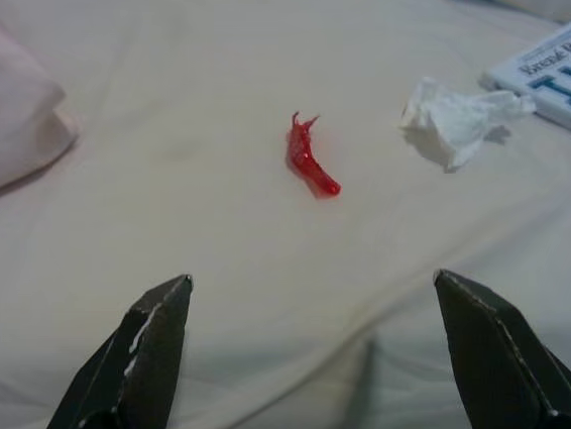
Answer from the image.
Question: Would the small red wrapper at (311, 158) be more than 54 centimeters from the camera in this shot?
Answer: no

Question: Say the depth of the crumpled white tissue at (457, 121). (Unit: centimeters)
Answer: 27.1 centimeters

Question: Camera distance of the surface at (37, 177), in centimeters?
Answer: 22.7 centimeters

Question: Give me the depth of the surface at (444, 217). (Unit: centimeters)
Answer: 22.6 centimeters

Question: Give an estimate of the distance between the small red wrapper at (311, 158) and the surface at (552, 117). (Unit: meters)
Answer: 0.196 meters

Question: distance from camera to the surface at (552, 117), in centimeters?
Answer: 30.0 centimeters

